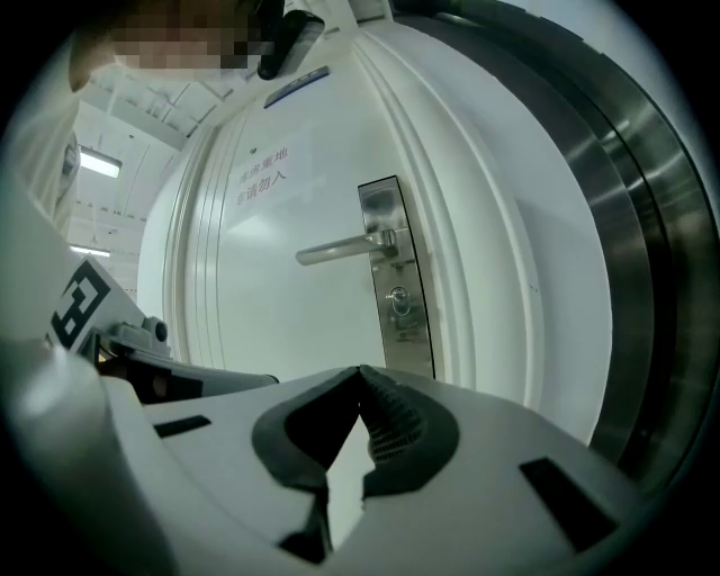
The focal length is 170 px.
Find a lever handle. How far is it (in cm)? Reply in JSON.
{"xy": [380, 241], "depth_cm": 18.9}
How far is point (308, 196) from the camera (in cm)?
30.6
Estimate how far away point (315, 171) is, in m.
0.308
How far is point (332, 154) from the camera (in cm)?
30.1
